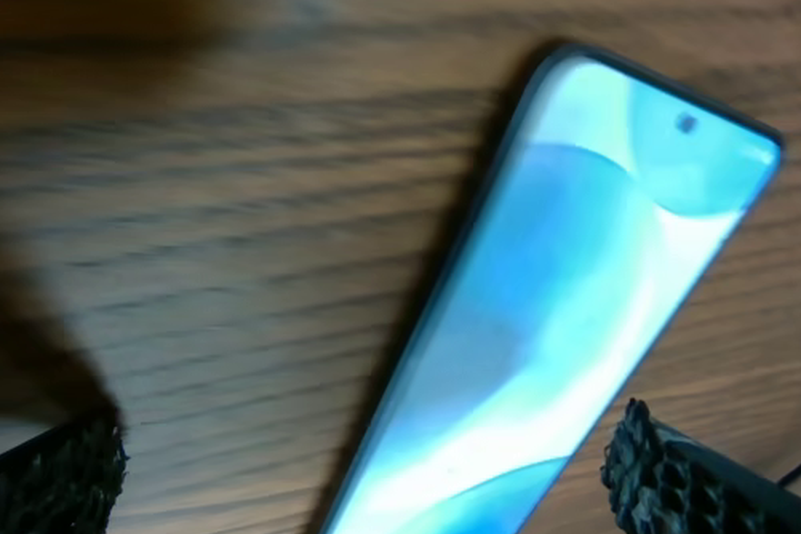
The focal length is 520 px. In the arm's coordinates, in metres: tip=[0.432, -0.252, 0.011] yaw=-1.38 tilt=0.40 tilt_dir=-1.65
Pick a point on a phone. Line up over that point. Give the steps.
Phone: at (635, 167)
Spot straight below the gripper: (333, 367)
Offset right in the picture ≈ 0.060 m
Offset up in the picture ≈ 0.041 m
Picture right, in the arm's axes = (cos(yaw), sin(yaw)) = (cos(-1.38), sin(-1.38)) = (0.190, -0.982)
Picture up, in the arm's axes = (-sin(yaw), cos(yaw)) = (0.982, 0.190)
Move = offset right × picture right + offset up × picture up = 0.060 × (0.190, -0.982) + 0.041 × (0.982, 0.190) = (0.052, -0.051) m
New position = tip + move = (0.432, -0.252) + (0.052, -0.051) = (0.484, -0.303) m
Distance to move = √(0.052² + (-0.051)²) = 0.073 m
Lined up already (within 0.02 m)? 0.073 ≥ 0.02, so no
